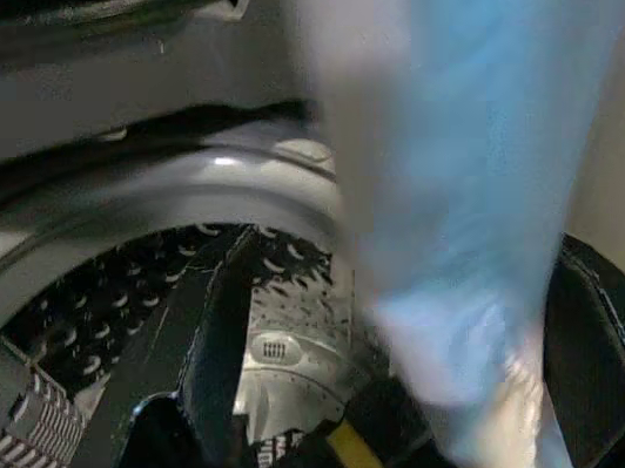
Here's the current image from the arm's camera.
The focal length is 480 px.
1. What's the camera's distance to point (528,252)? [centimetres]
7.8 cm.
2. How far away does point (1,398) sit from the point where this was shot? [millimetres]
391 mm.
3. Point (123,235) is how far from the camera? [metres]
0.397 m.
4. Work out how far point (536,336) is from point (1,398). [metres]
0.434 m.
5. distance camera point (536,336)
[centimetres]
8.3 cm.
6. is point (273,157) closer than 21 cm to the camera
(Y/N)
N.
